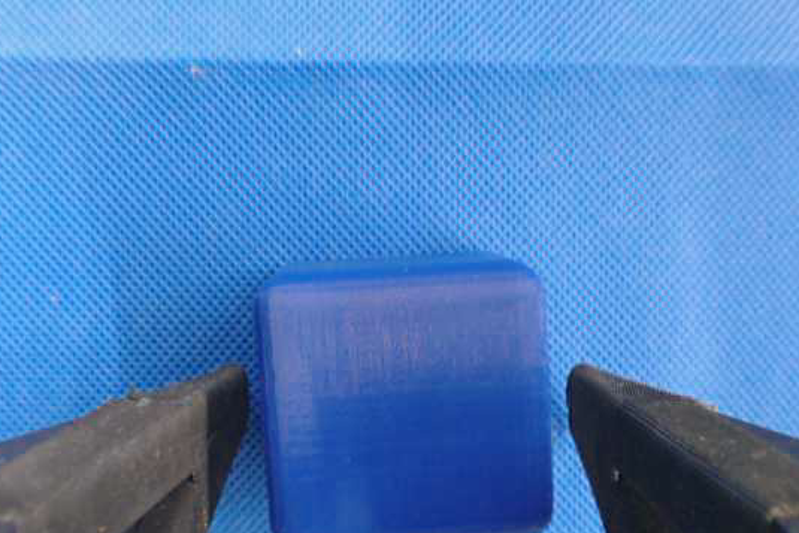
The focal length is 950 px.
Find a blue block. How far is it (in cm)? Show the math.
Location: (406, 403)
Edges: (263, 414), (550, 392)
Apparent size = √((550 − 263)² + (414 − 392)²) = 288 px
Actual size ≈ 4.2 cm
Depth = focal length × actual size / apparent size = 950 × 4.2 / 288 = 13.9 cm
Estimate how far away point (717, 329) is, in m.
0.178
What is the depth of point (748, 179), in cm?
17.4
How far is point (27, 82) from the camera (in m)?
0.165
